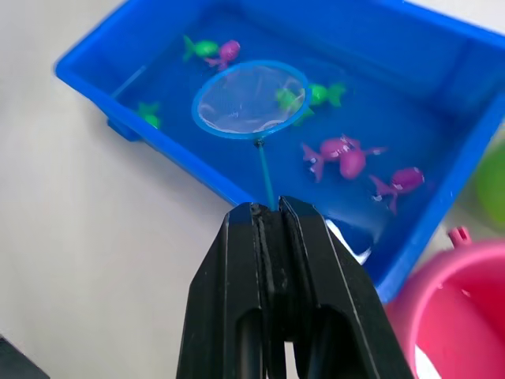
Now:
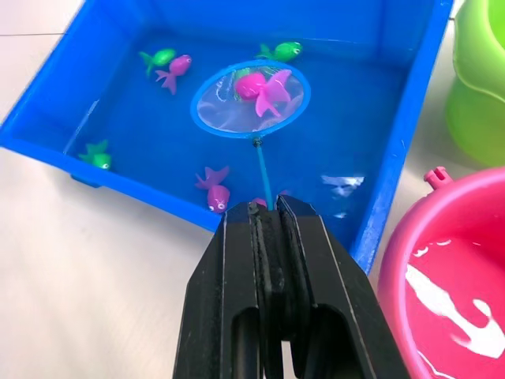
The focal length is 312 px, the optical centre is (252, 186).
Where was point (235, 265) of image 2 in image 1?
on the gripper
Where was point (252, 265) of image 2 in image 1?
on the gripper
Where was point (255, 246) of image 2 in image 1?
on the gripper
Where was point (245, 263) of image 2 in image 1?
on the gripper
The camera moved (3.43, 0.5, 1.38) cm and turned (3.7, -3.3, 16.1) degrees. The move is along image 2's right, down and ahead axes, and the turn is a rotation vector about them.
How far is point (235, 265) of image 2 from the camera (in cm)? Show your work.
Same point in image 1: it moves with the camera, so can't triangulate
Estimated depth ≈ 6.2 cm
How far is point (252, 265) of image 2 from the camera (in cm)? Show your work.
Same point in image 1: it moves with the camera, so can't triangulate
Estimated depth ≈ 6.2 cm
